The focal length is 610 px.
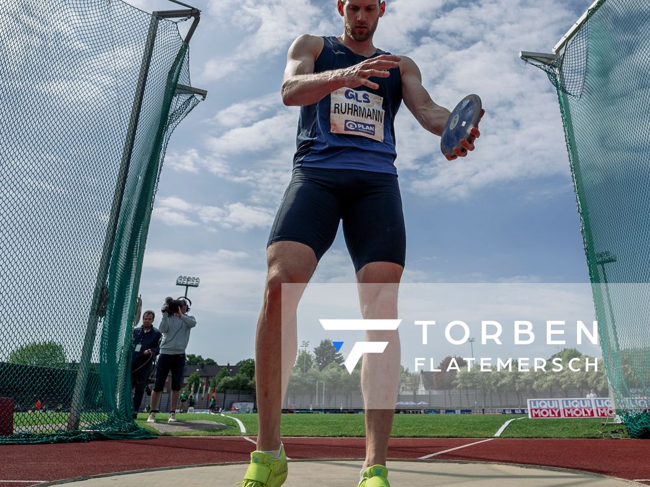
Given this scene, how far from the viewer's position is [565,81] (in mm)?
8727

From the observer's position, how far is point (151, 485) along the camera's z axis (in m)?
2.64

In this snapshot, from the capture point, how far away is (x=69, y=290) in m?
5.45

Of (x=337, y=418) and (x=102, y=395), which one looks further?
(x=337, y=418)

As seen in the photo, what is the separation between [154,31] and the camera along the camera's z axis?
6.31 meters

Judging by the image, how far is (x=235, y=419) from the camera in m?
10.6

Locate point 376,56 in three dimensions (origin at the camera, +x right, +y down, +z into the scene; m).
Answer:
(0.18, -0.69, 2.18)

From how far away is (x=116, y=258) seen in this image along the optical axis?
600 centimetres

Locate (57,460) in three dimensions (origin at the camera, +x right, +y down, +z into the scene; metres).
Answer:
(-1.62, 1.29, 3.69)

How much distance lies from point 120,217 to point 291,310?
4.40m

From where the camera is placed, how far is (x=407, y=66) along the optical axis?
248cm

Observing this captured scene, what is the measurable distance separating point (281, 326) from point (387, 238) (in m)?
0.47

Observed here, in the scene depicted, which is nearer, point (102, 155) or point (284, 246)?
point (284, 246)

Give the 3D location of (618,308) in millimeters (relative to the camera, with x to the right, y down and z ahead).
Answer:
(3525, 756, 7778)

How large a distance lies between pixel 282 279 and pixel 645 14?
685 centimetres

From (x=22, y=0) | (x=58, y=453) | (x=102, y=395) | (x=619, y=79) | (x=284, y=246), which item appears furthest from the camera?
(x=619, y=79)

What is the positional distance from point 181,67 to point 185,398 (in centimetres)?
2474

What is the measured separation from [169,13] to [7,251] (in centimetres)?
314

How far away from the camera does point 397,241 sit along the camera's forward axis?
2.12m

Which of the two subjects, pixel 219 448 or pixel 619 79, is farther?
pixel 619 79

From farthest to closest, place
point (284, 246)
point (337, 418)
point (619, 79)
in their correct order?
point (337, 418) → point (619, 79) → point (284, 246)

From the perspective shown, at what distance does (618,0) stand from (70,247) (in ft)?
22.6

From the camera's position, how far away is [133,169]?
20.3 feet
